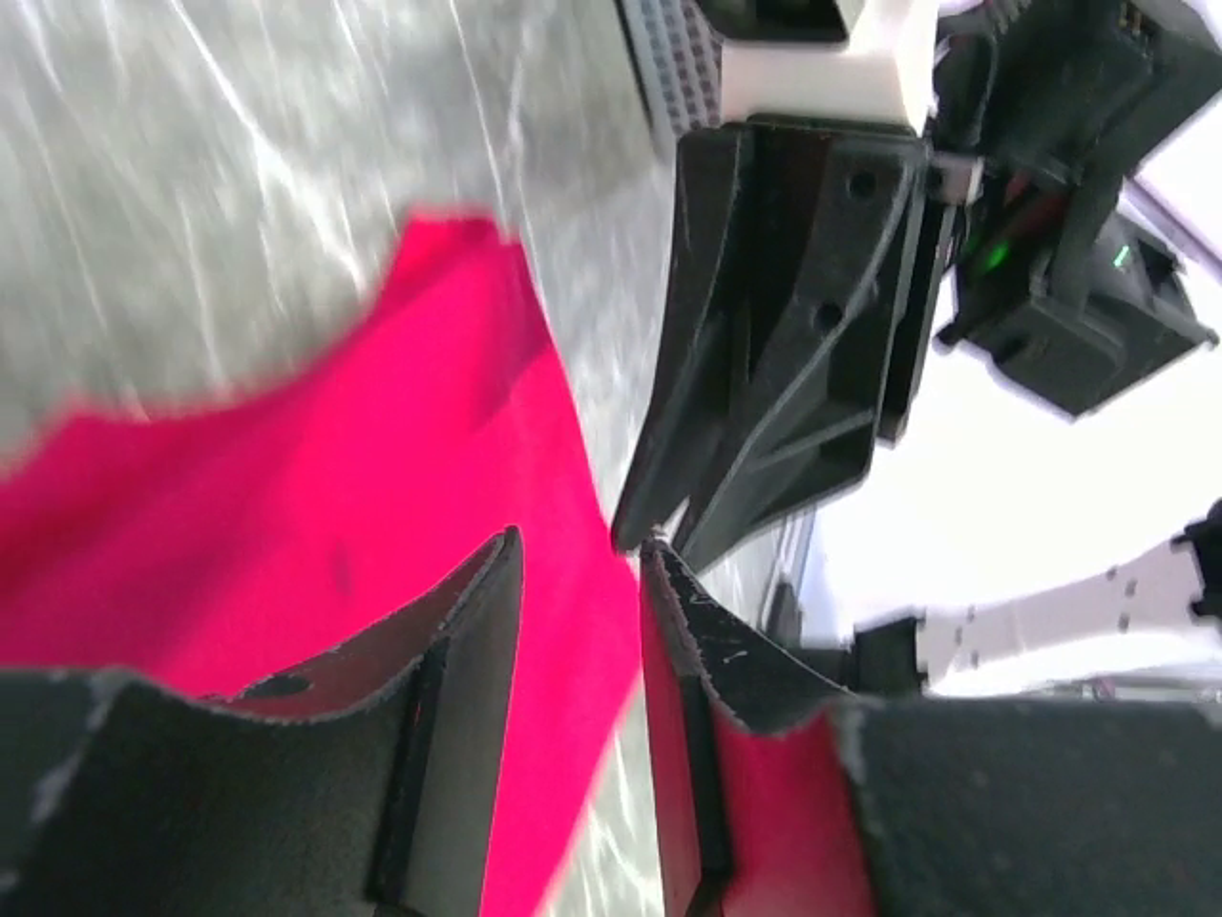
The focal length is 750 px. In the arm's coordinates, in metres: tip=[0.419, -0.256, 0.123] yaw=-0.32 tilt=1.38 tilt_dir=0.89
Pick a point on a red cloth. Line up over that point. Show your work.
Red cloth: pixel (201, 553)
Where the gripper would land: (261, 575)
Error right in the image ~ -0.015 m
Error up in the image ~ 0.004 m
Image right, in the arm's axes = (cos(yaw), sin(yaw)) = (cos(-0.32), sin(-0.32)) = (0.949, -0.315)
Image up, in the arm's axes = (-sin(yaw), cos(yaw)) = (0.315, 0.949)
Move = error right * image right + error up * image up = -0.015 * (0.949, -0.315) + 0.004 * (0.315, 0.949) = (-0.013, 0.009) m
Target = tip + move = (0.419, -0.256) + (-0.013, 0.009) = (0.406, -0.247) m
Distance to move = sqrt((-0.013)**2 + 0.009**2) = 0.016 m
Already lined up (within 0.02 m)? 0.016 < 0.02, so yes
